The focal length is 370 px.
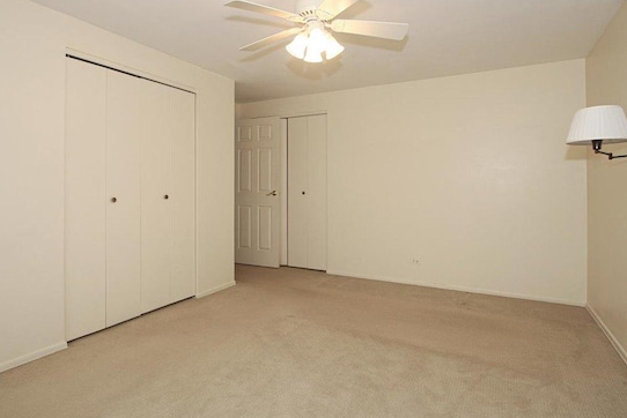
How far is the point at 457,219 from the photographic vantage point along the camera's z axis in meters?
4.05

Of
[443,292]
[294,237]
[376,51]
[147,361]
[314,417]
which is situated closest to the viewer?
[314,417]

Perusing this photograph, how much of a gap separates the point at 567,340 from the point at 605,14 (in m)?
2.36

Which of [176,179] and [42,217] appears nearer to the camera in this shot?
[42,217]

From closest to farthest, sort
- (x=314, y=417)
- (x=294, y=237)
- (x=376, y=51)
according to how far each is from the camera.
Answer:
(x=314, y=417) → (x=376, y=51) → (x=294, y=237)

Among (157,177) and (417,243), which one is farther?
(417,243)

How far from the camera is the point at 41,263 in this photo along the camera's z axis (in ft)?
8.05

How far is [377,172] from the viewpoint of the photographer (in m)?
4.45

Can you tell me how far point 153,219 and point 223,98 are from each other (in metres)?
1.57

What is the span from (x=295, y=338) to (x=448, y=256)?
2.15 m

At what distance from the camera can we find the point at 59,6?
242 centimetres

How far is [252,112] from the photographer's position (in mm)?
5332

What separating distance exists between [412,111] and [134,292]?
3.42m

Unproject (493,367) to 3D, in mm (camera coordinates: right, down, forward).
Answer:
(1128, 996, 2353)

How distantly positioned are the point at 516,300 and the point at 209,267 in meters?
3.15

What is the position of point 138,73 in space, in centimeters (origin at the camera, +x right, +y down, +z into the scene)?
(-149, -116, 307)

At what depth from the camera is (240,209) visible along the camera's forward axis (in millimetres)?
5391

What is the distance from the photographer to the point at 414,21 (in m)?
2.66

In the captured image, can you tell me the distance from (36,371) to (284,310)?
1.82 m

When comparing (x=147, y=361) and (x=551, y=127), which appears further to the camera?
(x=551, y=127)

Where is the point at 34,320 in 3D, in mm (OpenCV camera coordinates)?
(-1835, 731, 2429)

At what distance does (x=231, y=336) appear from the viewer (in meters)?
2.80

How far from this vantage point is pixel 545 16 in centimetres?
261
